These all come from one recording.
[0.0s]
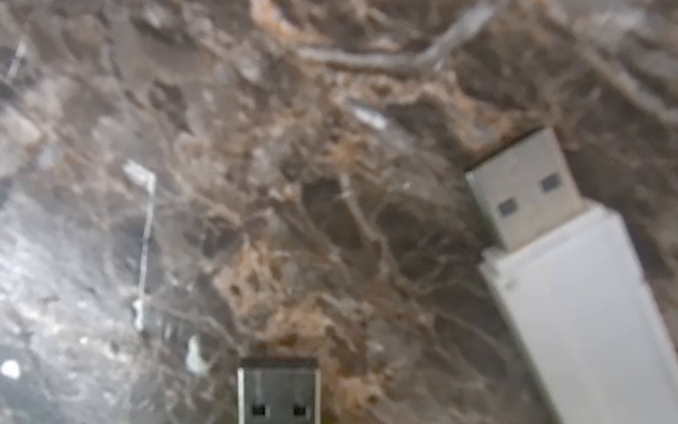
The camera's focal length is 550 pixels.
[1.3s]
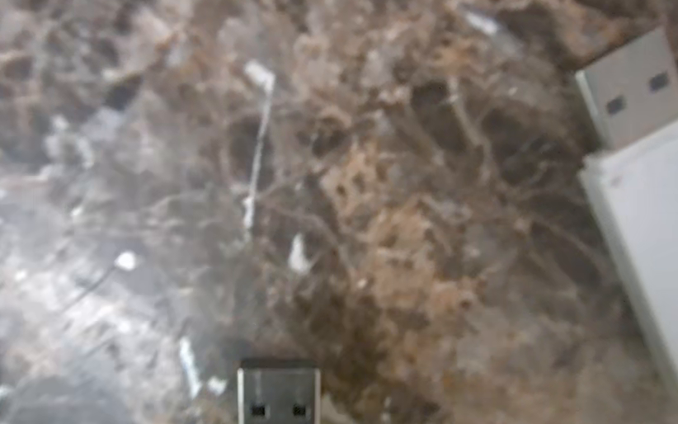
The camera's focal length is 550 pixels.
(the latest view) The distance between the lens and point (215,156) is 88 mm.
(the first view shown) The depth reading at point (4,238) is 77 mm.
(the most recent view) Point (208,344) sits 94 mm from the camera.
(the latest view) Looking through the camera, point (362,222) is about 91 mm away.
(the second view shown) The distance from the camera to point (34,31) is 84 mm.
